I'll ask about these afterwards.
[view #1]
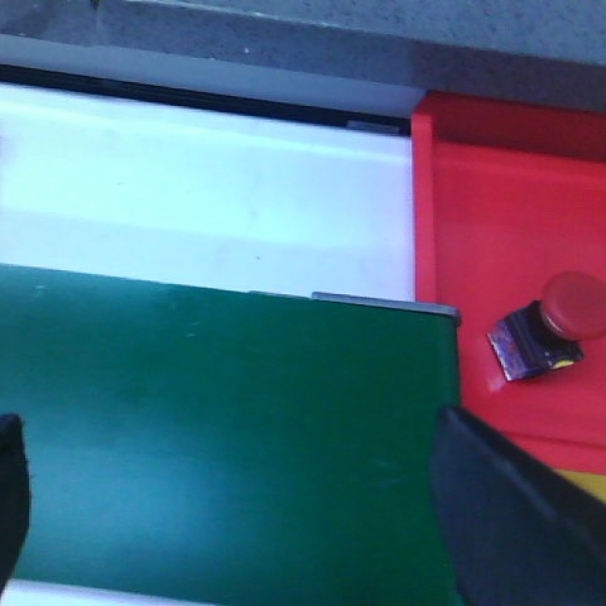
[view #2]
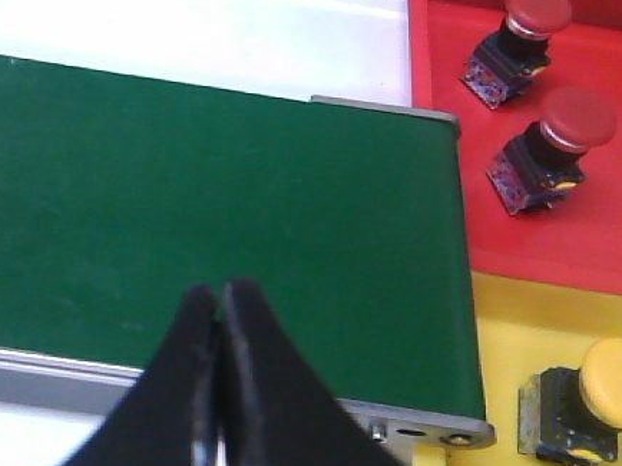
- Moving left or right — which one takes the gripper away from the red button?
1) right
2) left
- 2
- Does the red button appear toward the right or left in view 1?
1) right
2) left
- 1
